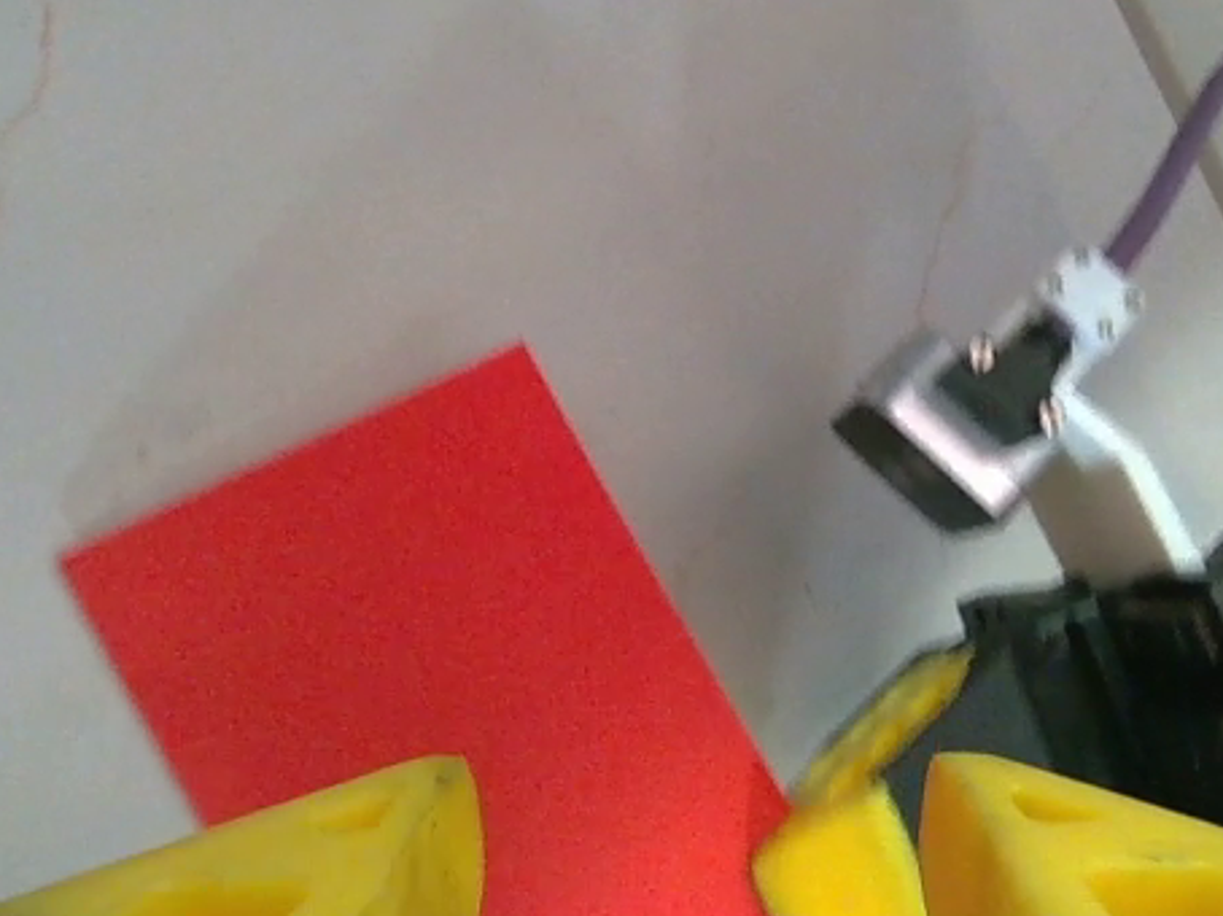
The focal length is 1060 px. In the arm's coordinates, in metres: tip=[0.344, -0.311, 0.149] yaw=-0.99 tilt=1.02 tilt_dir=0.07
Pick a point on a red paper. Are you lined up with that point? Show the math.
Red paper: pixel (413, 607)
Going straight down, the gripper lands at: (250, 836)
Offset right in the image ≈ 0.022 m
Offset up in the image ≈ 0.042 m
Image right, in the arm's axes = (cos(yaw), sin(yaw)) = (cos(-0.99), sin(-0.99)) = (0.549, -0.836)
Image up, in the arm's axes = (-sin(yaw), cos(yaw)) = (0.836, 0.549)
Move = offset right × image right + offset up × image up = 0.022 × (0.549, -0.836) + 0.042 × (0.836, 0.549) = (0.047, 0.005) m
Target = tip + move = (0.344, -0.311) + (0.047, 0.005) = (0.391, -0.306) m
Distance to move = √(0.047² + 0.005²) = 0.047 m
Lined up (within 0.02 m)? 0.047 ≥ 0.02, so no
